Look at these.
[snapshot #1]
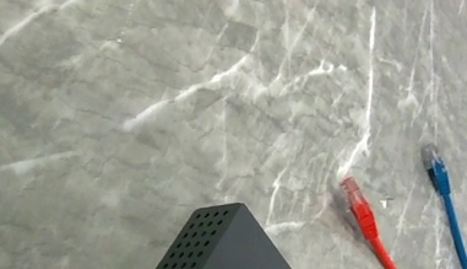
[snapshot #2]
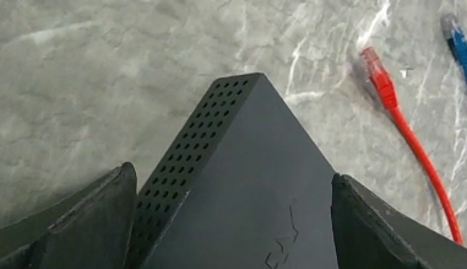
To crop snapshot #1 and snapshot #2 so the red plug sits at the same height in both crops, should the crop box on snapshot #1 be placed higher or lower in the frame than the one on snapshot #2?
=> Lower.
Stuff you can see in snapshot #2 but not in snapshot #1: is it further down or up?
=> Down.
